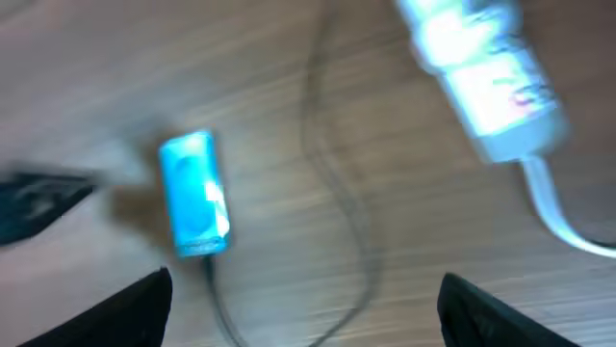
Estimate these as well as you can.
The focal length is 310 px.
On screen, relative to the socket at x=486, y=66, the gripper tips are lower.
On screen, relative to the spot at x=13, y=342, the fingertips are higher.
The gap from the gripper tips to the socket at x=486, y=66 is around 290 mm.
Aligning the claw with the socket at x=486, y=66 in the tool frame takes 167 mm to the right and 41 mm up.
